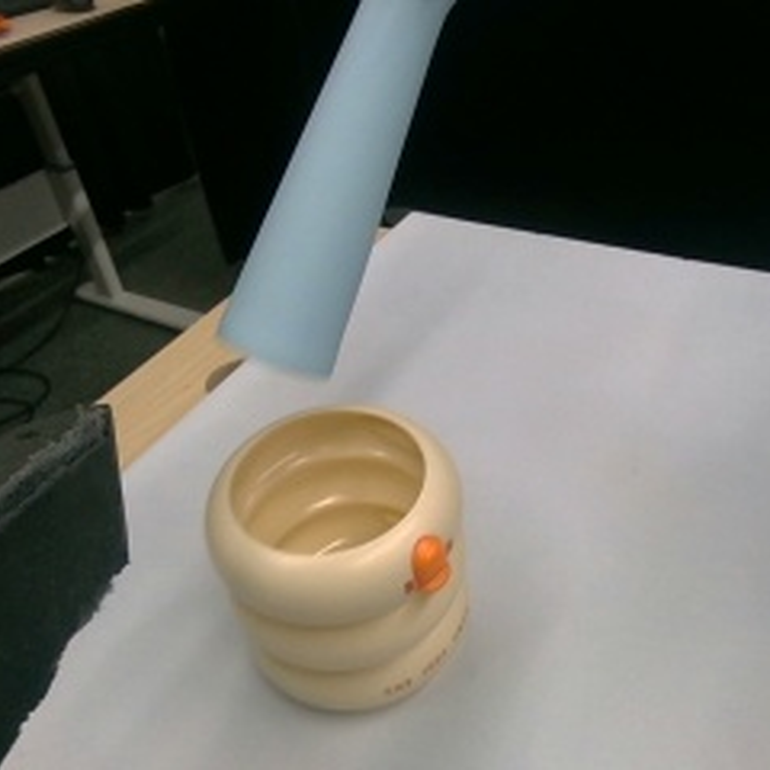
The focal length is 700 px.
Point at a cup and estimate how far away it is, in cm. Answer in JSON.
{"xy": [338, 627], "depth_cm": 25.8}
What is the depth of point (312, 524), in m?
0.334
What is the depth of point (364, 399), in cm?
46.5
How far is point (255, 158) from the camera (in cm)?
147.7
